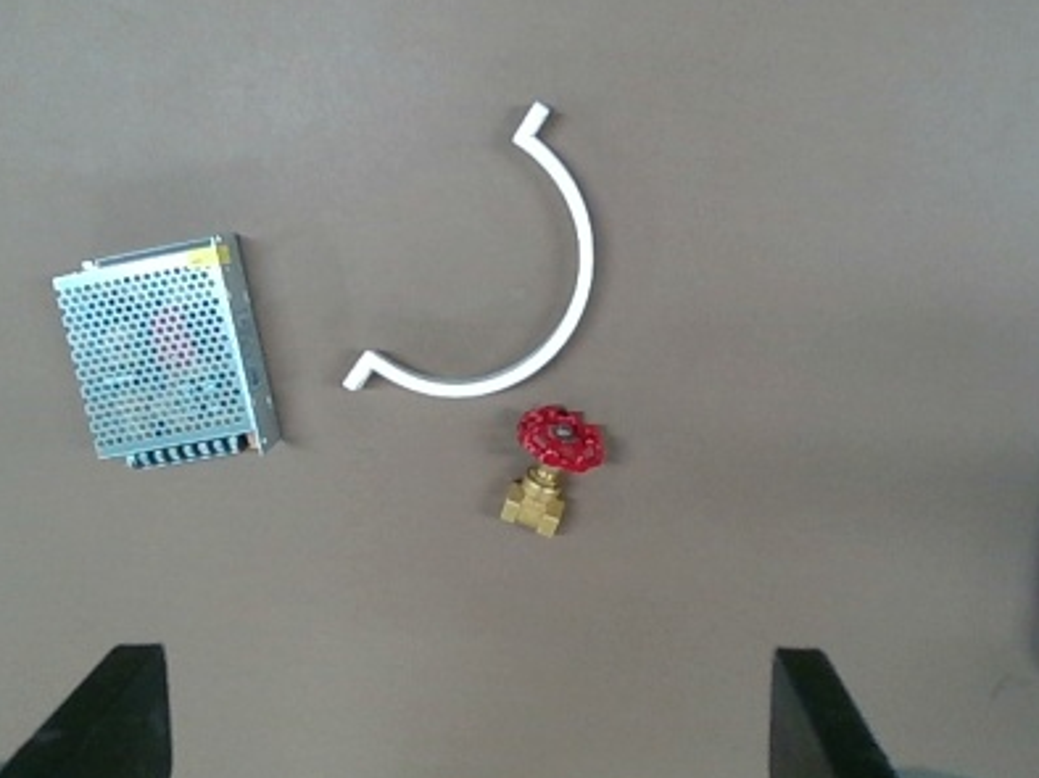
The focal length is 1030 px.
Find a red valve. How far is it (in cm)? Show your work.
Position in the image: (557, 436)
Edges: (518, 439), (602, 439)
Apparent size = 602 - 518 = 84 px
True size: about 5.0 cm
Depth = focal length * true size / apparent size = 1030 * 5.0 / 84 = 61.3 cm
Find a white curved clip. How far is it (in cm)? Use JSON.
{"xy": [375, 365], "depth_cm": 59.4}
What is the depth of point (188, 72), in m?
0.601
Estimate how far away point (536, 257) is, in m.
0.603
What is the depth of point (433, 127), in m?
0.597
